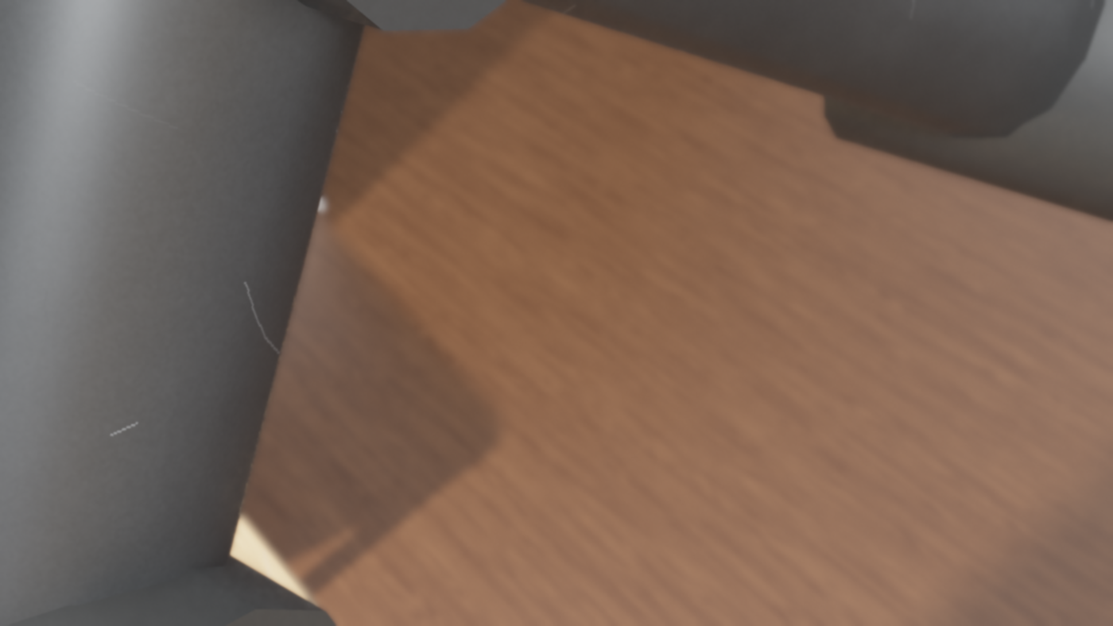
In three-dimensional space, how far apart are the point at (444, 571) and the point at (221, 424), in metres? 1.423 m
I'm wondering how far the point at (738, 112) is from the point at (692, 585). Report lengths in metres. 1.034 m
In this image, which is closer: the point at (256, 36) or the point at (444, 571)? the point at (256, 36)
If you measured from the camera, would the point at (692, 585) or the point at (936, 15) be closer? the point at (936, 15)
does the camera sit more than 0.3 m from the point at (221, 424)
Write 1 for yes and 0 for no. 0
